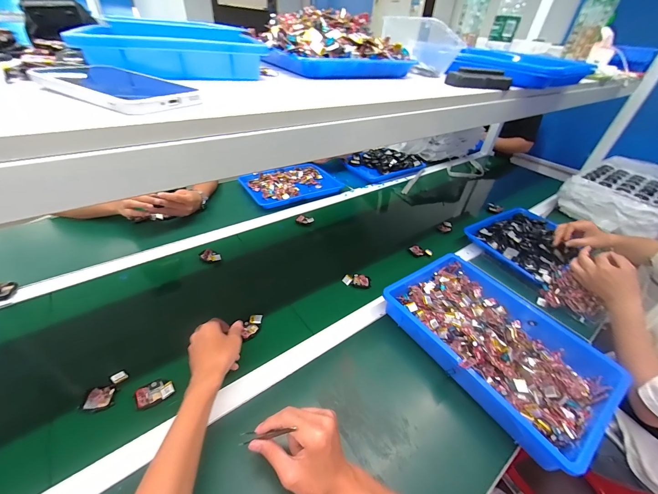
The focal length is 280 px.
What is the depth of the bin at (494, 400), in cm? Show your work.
Opposite edges: (387, 287), (593, 459)
Actual size: about 52.8 cm
Size in pixels = sqrt((593 - 387)^2 + (459 - 287)^2) = 268 px
Depth = focal length * actual size / size in pixels = 280 * 52.8 / 268 = 55.2 cm
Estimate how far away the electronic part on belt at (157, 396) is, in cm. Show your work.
Opposite edges: (135, 401), (173, 384)
Actual size: about 6.8 cm
Size in pixels = sqrt((173 - 135)^2 + (401 - 384)^2) = 42 px
Depth = focal length * actual size / size in pixels = 280 * 6.8 / 42 = 45.3 cm
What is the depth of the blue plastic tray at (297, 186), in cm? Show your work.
Opposite edges: (237, 179), (344, 187)
Actual size: about 39.7 cm
Size in pixels = sqrt((344 - 237)^2 + (187 - 179)^2) = 107 px
Depth = focal length * actual size / size in pixels = 280 * 39.7 / 107 = 103.9 cm
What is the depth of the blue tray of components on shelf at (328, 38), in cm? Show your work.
Opposite edges: (259, 38), (406, 49)
Actual size: about 26.4 cm
Size in pixels = sqrt((406 - 259)^2 + (49 - 38)^2) = 147 px
Depth = focal length * actual size / size in pixels = 280 * 26.4 / 147 = 50.3 cm
